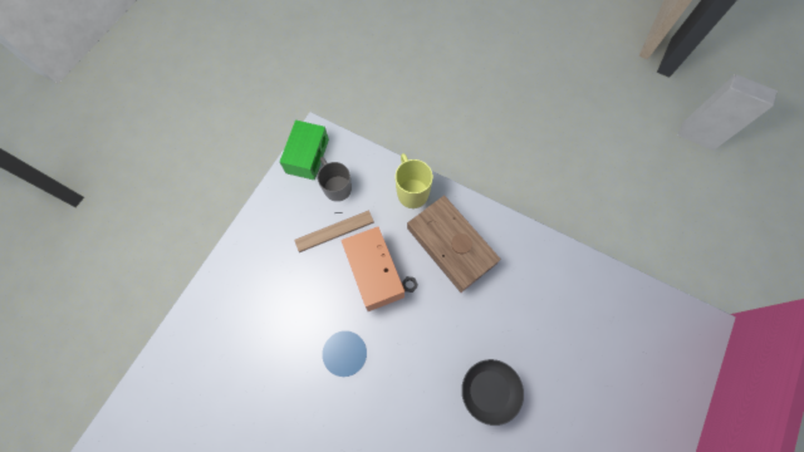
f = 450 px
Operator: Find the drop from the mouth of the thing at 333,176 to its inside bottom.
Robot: Approximately 6.8 centimetres.
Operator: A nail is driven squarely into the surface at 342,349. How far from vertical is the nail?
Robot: Approximately 0 deg.
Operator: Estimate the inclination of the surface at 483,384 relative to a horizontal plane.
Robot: Approximately 0 deg.
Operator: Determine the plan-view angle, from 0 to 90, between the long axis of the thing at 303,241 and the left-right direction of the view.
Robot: Approximately 23 deg.
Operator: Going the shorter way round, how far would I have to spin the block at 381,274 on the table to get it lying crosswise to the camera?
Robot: Approximately 69 deg.
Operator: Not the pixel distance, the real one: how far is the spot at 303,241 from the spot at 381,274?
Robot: Approximately 21.4 centimetres.
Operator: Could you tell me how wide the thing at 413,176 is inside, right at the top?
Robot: Approximately 7.9 centimetres.
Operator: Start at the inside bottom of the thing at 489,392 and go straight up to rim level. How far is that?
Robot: Approximately 2.9 centimetres.
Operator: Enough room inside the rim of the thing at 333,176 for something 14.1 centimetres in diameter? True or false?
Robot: False.
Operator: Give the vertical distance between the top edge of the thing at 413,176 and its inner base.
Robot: Approximately 9.5 centimetres.
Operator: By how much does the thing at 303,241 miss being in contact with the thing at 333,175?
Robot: Approximately 5.1 centimetres.
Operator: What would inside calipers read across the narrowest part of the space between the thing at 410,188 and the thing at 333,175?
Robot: Approximately 10.5 centimetres.
